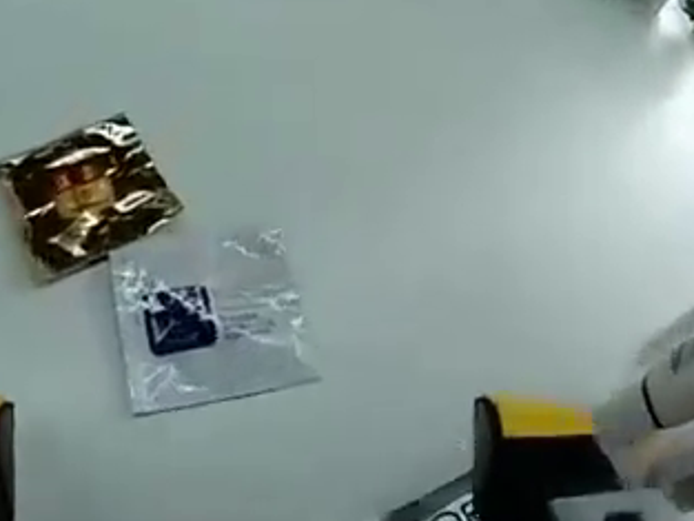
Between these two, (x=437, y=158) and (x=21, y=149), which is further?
(x=437, y=158)

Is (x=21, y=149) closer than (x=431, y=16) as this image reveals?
Yes

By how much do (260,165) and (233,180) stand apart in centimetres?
1.5

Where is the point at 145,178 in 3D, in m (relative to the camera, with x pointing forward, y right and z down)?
(0.171, -0.080, -0.032)

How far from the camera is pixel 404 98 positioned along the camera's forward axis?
24.7 centimetres

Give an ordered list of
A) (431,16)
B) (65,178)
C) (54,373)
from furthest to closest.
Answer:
(431,16)
(65,178)
(54,373)

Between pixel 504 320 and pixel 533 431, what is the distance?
0.345 feet

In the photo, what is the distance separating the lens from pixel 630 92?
1.236 feet

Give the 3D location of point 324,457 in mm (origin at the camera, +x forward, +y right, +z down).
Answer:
(145, -5, 65)

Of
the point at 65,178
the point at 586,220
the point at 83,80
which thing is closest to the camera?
the point at 65,178

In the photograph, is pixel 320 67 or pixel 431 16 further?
pixel 431 16

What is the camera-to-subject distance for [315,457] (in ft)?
0.47

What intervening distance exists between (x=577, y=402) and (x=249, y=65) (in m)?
0.23

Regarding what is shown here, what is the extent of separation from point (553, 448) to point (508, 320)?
112 mm

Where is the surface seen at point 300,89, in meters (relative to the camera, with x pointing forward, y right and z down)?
(0.225, -0.022, -0.086)

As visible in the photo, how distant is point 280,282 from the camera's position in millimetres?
170

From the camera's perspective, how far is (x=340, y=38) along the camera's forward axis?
0.853ft

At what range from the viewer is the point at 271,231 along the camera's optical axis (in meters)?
0.18

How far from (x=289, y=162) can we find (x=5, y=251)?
12.4 centimetres

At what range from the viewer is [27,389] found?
0.12 metres

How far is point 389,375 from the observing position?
0.545 ft

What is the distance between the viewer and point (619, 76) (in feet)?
1.26

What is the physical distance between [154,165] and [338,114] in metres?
0.10
